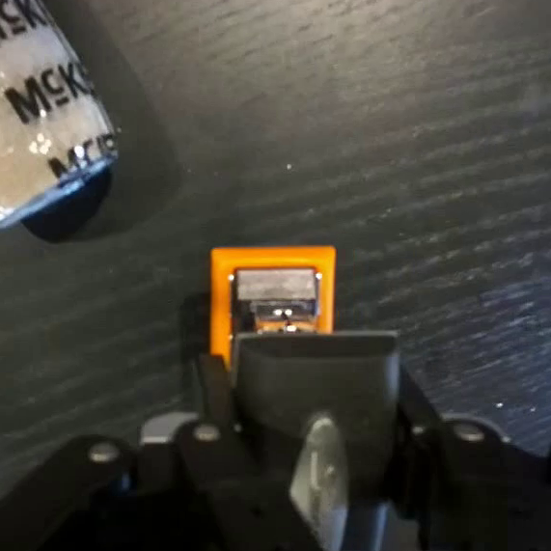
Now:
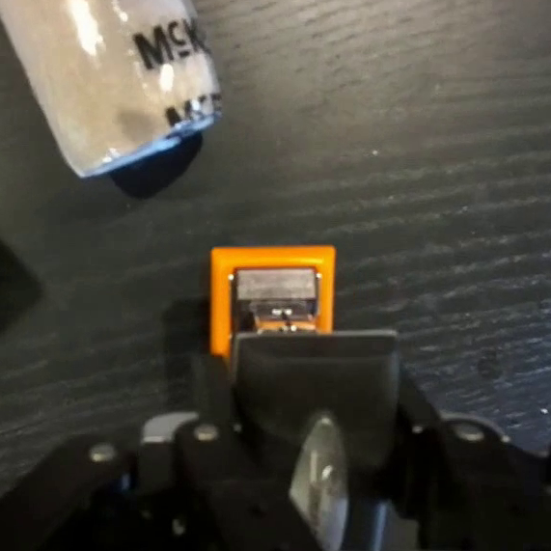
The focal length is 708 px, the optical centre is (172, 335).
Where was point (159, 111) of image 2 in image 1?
[42, 163]
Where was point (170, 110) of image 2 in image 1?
[53, 161]
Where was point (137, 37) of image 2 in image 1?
[9, 92]
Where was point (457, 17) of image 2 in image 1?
[355, 19]
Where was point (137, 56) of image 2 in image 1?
[12, 111]
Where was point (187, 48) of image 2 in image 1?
[65, 95]
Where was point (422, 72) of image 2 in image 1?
[326, 79]
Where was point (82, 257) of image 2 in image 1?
[8, 308]
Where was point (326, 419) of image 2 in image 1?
moved
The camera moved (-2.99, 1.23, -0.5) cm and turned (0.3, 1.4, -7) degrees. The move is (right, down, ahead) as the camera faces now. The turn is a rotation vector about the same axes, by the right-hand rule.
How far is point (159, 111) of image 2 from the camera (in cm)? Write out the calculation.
Match in image 1: (42, 163)
Lens distortion: small
With the camera's turn undone = (42, 163) rotated by (-0.3, -1.4, 7) degrees = (46, 151)
Parallax in x = 46 - 159 = -113 px
Pixels from centre = 46 - 172 = -126 px
Depth = (focal length * move right - pixels from centre * move ahead) / parallax = (708 * (-2.99) - (-126) * (-0.5)) / (-113) = (-2116.92 - 63) / (-113) = -2179.92 / (-113) = 19.3 cm
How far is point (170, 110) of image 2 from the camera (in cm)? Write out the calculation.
Match in image 1: (53, 161)
Lens distortion: small
With the camera's turn undone = (53, 161) rotated by (-0.3, -1.4, 7) degrees = (57, 150)
Parallax in x = 57 - 170 = -113 px
Pixels from centre = 57 - 172 = -115 px
Depth = (focal length * move right - pixels from centre * move ahead) / parallax = (708 * (-2.99) - (-115) * (-0.5)) / (-113) = (-2116.92 - 57.5) / (-113) = -2174.42 / (-113) = 19.2 cm
